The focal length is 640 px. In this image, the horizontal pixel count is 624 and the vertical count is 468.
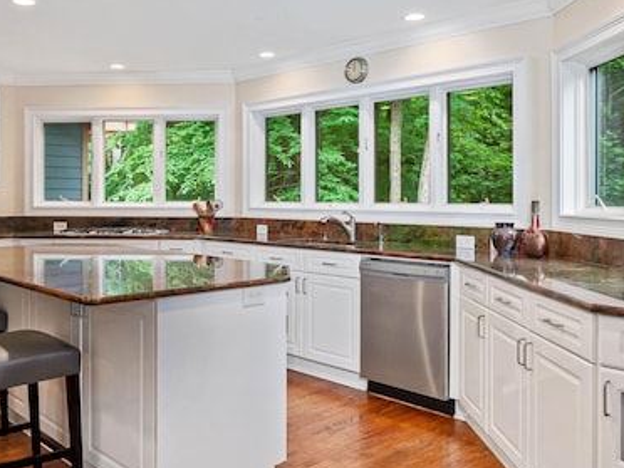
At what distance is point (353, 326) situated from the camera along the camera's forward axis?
4188 millimetres

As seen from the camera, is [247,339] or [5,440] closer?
[247,339]

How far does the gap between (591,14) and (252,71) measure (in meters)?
2.87

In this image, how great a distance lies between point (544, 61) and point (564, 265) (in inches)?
50.8

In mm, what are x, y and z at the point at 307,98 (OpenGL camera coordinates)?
(-43, 1103, -5204)

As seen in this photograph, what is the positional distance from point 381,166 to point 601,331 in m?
2.92

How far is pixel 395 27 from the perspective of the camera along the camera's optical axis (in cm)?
441

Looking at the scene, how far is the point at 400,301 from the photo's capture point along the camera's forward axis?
387cm

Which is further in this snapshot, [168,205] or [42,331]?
[168,205]

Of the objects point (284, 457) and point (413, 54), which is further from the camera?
point (413, 54)

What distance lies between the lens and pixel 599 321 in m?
2.21

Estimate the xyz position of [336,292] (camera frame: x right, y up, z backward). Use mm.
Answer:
(148, -383, -4274)

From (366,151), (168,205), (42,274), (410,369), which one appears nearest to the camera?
(42,274)

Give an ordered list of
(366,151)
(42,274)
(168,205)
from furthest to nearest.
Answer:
(168,205)
(366,151)
(42,274)

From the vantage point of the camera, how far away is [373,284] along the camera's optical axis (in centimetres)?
400

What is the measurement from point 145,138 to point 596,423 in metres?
4.70

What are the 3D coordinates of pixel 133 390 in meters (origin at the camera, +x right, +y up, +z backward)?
(-0.67, -0.58, -2.33)

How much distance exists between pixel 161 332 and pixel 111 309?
11.8 inches

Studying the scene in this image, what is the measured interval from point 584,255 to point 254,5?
7.59 ft

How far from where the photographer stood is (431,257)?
372 cm

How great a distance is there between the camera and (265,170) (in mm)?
5741

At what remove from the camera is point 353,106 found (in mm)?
5142

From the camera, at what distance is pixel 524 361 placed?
109 inches
